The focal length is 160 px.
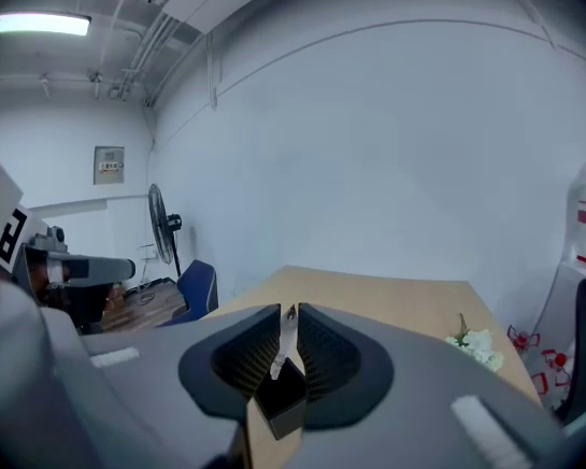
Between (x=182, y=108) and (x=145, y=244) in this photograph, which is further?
(x=145, y=244)

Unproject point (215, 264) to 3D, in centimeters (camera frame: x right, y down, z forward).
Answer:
(-72.3, 28.2, 143.1)

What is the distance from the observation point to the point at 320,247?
88.0 cm

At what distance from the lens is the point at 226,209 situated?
1.215 metres

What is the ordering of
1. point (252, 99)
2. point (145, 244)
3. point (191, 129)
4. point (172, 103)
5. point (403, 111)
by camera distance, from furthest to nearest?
point (145, 244)
point (172, 103)
point (191, 129)
point (252, 99)
point (403, 111)

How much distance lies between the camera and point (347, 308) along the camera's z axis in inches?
21.82

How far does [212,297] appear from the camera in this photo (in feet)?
2.586

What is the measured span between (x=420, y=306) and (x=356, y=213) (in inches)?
18.94

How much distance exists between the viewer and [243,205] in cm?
111.0

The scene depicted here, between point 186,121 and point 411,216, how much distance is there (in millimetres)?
2189

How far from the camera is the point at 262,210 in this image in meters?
1.030

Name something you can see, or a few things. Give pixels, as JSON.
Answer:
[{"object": "slim pale pen", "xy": [285, 341]}]

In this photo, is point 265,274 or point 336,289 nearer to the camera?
point 336,289

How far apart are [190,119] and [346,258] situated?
6.426ft

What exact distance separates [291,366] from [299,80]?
1236 mm

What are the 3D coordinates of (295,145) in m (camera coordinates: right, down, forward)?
(0.013, -0.497, 0.837)

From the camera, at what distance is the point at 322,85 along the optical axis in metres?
0.681

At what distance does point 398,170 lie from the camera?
2.032 feet
